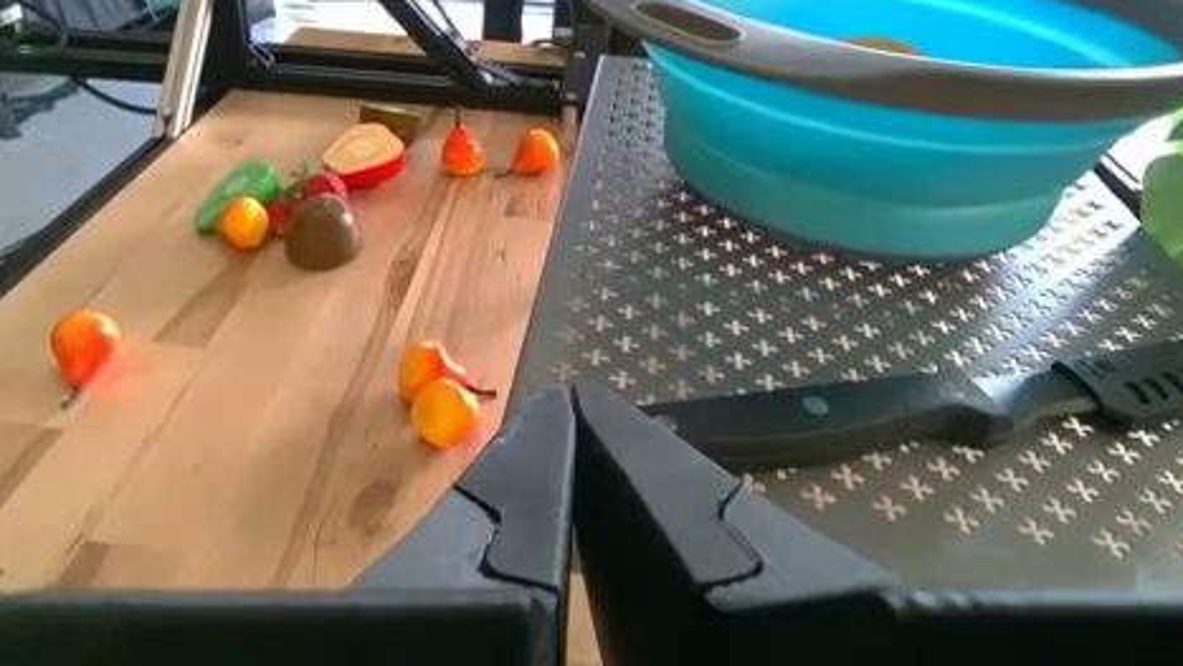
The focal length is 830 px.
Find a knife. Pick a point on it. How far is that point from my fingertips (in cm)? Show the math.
Where the fingertips would meet: at (581, 411), depth ≈ 10.9 cm
Knife: at (816, 424), depth ≈ 19.3 cm
Forward = object depth − fingertip depth = 19.3 − 10.9 = 8.4 cm
Right of the fingertips ≈ 6.4 cm
Down from the fingertips ≈ 1.8 cm
Total distance = √(forward² + right² + down²) = √(8.4² + 6.4² + 1.8²) = 10.7 cm
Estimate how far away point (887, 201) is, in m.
0.25
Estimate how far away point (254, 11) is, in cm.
73.0
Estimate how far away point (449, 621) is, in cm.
3.5
